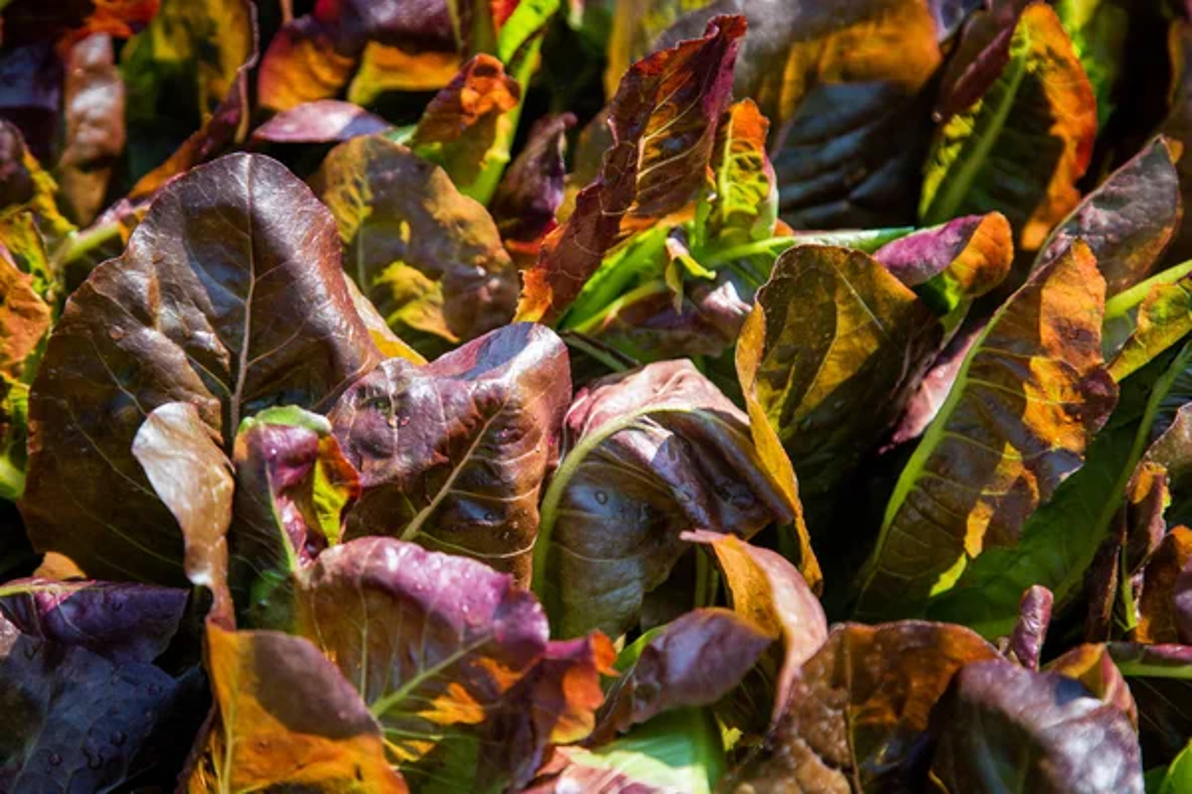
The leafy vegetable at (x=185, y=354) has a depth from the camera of 589 mm.
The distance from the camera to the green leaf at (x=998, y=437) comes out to 613 mm.
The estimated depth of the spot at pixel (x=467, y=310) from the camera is 673 mm.
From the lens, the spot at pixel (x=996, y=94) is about 695 mm away.
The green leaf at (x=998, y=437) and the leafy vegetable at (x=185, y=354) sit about 250 mm from each other.
